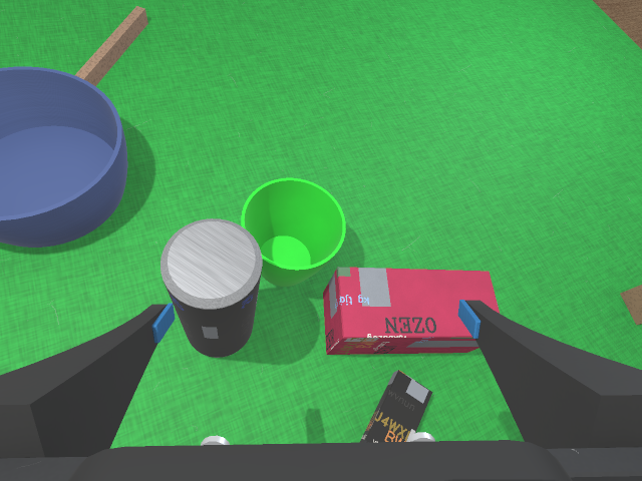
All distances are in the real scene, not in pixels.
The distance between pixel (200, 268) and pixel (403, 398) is 201 mm.
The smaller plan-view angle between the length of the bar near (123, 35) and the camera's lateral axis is 74°.
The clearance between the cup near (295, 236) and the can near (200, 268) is 14 mm.
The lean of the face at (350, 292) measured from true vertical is 90°.
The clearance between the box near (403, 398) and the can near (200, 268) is 115 mm.
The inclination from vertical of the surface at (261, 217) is 12°.
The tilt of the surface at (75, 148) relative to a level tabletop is 0°.
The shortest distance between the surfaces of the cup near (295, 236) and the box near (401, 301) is 7 mm.
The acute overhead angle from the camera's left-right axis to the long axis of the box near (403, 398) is 59°.
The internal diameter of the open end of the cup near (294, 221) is 75 mm.
